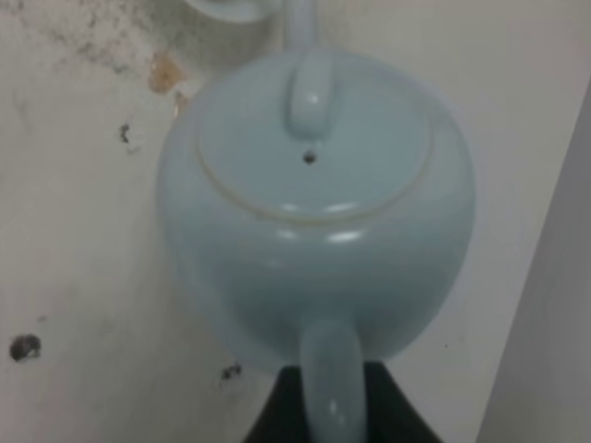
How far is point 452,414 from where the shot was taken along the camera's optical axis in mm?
366

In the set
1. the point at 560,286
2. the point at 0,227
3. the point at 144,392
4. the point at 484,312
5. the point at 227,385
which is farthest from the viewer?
the point at 560,286

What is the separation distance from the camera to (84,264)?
219mm

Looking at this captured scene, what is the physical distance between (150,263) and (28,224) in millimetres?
45

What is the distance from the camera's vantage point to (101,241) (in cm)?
22.2

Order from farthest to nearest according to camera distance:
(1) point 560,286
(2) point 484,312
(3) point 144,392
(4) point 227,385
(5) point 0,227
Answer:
(1) point 560,286
(2) point 484,312
(4) point 227,385
(3) point 144,392
(5) point 0,227

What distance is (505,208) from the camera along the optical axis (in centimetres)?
37.2

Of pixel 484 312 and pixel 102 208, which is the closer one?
pixel 102 208

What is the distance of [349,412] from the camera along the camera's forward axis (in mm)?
93

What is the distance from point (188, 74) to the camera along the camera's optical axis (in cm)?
23.5

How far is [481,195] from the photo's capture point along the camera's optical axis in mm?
355

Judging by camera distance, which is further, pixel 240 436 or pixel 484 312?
pixel 484 312

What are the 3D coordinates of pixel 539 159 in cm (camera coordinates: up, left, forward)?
(3.8, -14.9, 38.7)

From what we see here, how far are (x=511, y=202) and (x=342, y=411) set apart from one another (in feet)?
1.014

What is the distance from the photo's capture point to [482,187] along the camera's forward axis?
355 mm

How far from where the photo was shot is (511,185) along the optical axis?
0.373 metres

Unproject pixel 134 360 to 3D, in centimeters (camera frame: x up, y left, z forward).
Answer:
(-5.2, 6.0, 23.5)

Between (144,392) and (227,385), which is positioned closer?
(144,392)

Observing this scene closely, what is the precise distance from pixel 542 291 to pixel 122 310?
0.956 feet

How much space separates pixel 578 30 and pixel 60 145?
32.7 cm

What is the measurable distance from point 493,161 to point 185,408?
0.217m

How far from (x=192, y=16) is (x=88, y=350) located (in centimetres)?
12.5

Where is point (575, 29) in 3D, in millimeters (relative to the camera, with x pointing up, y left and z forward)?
(118, -172, 393)
